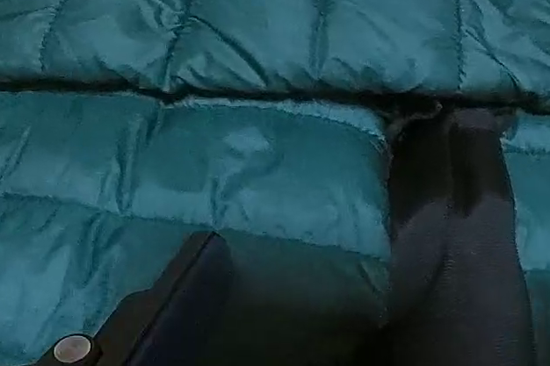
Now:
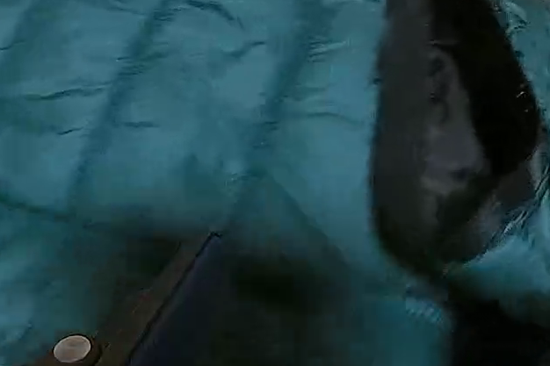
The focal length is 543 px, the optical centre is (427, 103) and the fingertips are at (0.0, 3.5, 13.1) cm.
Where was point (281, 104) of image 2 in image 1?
out of view
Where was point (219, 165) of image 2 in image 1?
[159, 10]
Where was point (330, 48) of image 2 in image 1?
out of view
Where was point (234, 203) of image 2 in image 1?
[171, 34]
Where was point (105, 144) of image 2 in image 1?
[67, 12]
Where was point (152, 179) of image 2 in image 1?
[104, 28]
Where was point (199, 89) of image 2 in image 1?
out of view
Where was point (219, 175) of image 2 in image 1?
[159, 17]
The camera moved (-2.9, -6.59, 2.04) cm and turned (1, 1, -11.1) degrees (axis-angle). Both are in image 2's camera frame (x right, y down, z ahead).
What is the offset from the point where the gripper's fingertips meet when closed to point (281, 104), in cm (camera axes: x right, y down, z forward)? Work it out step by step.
In image 1: out of view, so can't triangulate
Estimated depth: about 16.5 cm
Right of the camera = (x - centre x) * depth / focal length = (281 - 427) * 16.5 / 543 = -4.4 cm
Down from the camera = (y - centre y) * depth / focal length = (104 - 103) * 16.5 / 543 = 0.0 cm
From the fingertips = (right, down, depth) - fingertips = (-4.4, 0.0, 16.5) - (0.0, 3.5, 13.1) = (-4.4, -3.5, 3.4) cm
Between the fingers? no
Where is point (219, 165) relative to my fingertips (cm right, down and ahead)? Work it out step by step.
In image 1: (159, 10)
Lens distortion: too large to triangulate
Estimated depth: about 15.0 cm
Right of the camera: about -6.1 cm
Down from the camera: about 1.8 cm
From the fingertips = (right, down, depth) - fingertips = (-6.1, 1.8, 15.0) - (0.0, 3.5, 13.1) = (-6.1, -1.7, 1.9) cm
Between the fingers? no
